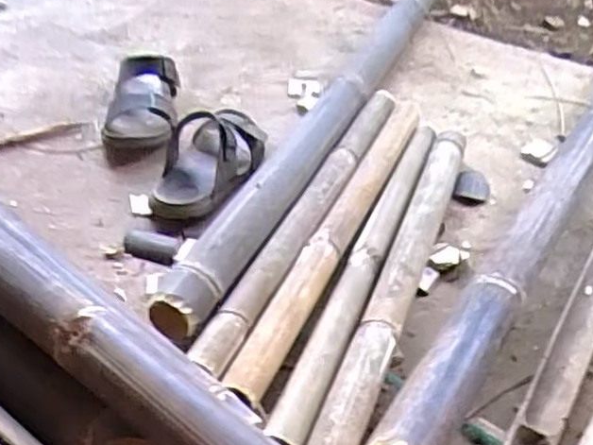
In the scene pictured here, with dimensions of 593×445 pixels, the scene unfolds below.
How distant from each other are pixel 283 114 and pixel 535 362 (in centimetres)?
54.6

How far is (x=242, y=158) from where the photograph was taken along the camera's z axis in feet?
3.273

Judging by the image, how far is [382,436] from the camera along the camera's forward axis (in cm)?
62.3

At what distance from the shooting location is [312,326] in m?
0.782

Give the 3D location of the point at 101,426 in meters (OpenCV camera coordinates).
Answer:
(-0.170, 0.177, 0.581)

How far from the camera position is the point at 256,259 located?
801 millimetres

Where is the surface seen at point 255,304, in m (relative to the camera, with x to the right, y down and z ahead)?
(-0.045, 0.090, 0.755)

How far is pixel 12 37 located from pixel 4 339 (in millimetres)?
730

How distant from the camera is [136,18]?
1.262 meters

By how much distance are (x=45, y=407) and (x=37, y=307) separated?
92mm

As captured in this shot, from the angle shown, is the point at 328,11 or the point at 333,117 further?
the point at 328,11

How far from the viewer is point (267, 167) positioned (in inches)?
36.55

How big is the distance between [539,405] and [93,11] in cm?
98.5

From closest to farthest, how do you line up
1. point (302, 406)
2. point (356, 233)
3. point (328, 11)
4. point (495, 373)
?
point (302, 406) → point (495, 373) → point (356, 233) → point (328, 11)

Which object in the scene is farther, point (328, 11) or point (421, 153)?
point (328, 11)

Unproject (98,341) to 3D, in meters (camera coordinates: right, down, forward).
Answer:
(-0.171, 0.103, 0.586)

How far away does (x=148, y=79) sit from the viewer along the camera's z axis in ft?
3.523

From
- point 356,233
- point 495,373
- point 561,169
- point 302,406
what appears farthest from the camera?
point 561,169

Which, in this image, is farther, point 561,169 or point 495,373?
point 561,169

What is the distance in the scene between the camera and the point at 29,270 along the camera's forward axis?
647 millimetres

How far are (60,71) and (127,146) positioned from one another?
0.249m

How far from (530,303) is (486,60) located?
613 millimetres

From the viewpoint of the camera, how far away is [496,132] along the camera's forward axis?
1.181m
